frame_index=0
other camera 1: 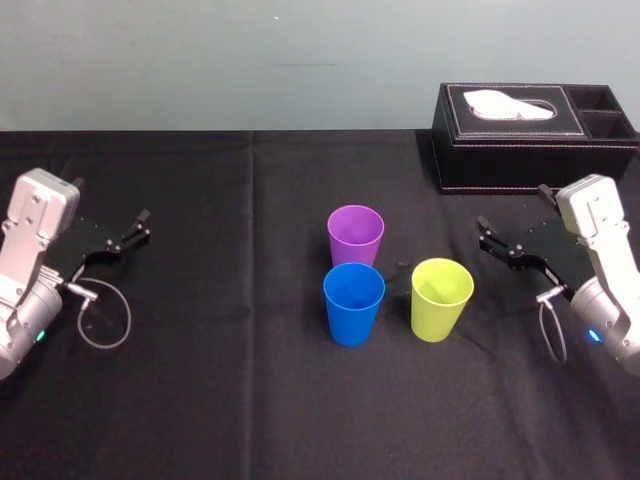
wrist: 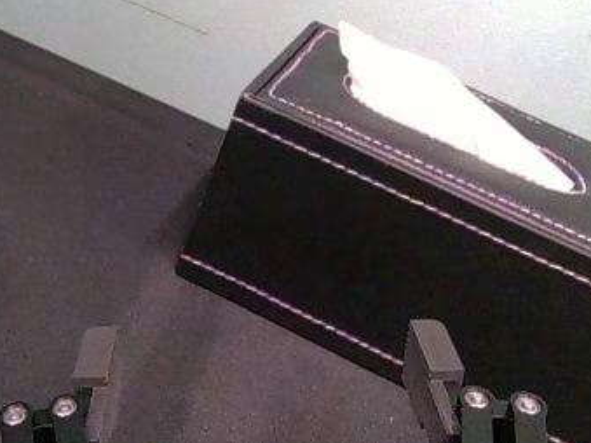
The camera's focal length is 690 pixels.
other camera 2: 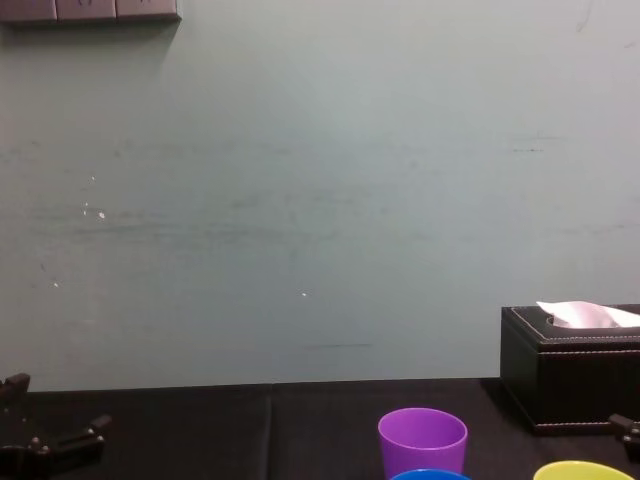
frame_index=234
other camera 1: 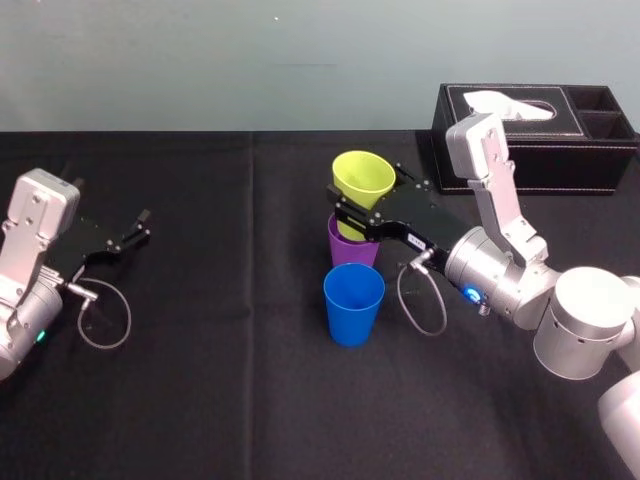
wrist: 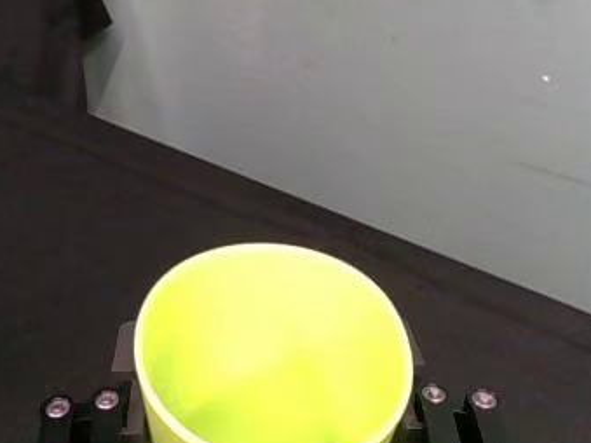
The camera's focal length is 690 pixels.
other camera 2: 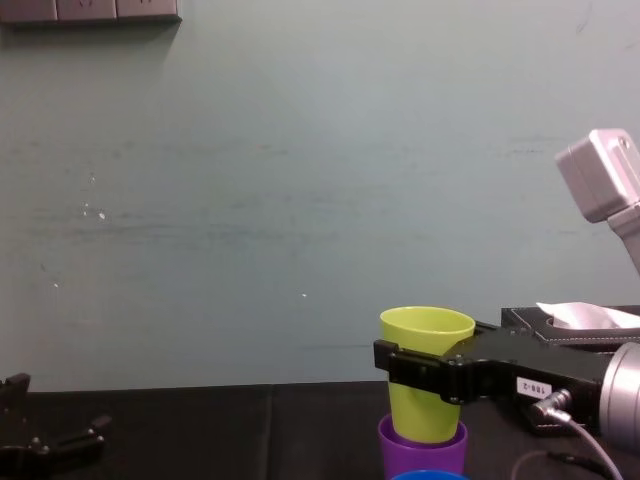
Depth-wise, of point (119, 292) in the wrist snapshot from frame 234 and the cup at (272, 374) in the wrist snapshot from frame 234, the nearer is the cup at (272, 374) in the wrist snapshot from frame 234.
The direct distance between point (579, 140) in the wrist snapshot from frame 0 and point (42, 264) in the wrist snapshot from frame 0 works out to 26.8 centimetres.
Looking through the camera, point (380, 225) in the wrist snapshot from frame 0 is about 27.3 centimetres away.
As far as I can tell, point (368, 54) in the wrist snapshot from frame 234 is 74.6 centimetres from the camera.
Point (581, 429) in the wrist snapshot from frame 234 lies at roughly 35.0 centimetres from the camera.
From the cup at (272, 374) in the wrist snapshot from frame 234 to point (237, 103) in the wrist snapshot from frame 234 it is 73.1 centimetres.
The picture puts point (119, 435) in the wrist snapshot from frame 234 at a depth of 14.9 centimetres.
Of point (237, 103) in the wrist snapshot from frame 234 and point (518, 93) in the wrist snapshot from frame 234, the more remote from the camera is point (237, 103) in the wrist snapshot from frame 234.
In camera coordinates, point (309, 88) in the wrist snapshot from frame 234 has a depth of 81.0 centimetres.
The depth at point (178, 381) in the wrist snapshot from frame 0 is 26.5 centimetres.
